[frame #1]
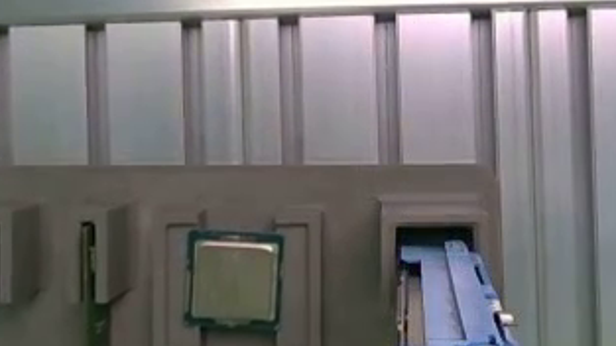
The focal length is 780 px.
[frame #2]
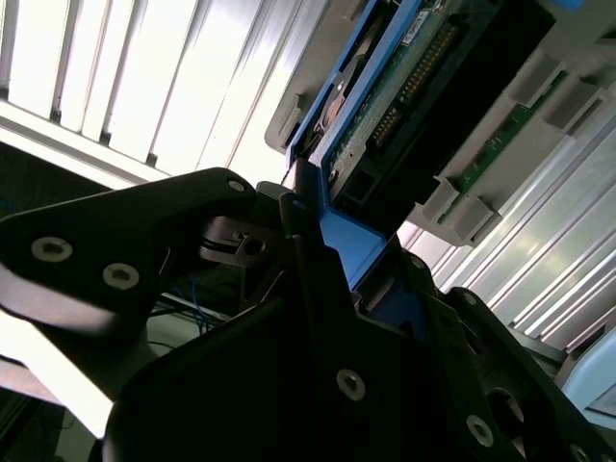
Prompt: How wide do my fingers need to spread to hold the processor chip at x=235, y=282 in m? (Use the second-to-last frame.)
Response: My estimate is 0.037 m.

